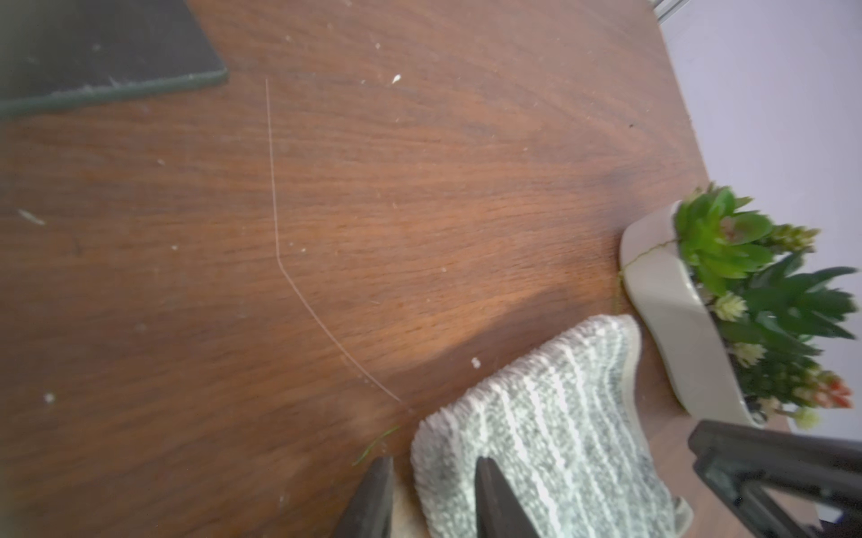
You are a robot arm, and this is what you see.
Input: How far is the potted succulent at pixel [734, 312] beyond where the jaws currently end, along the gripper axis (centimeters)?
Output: 9.4 cm along the approach axis.
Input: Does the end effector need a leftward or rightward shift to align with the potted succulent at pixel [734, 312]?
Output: Right.
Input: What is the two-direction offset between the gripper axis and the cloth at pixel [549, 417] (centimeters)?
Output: Go 5.4 cm right and 2.6 cm down.
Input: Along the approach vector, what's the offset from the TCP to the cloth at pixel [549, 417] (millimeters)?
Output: Close to 34 mm.
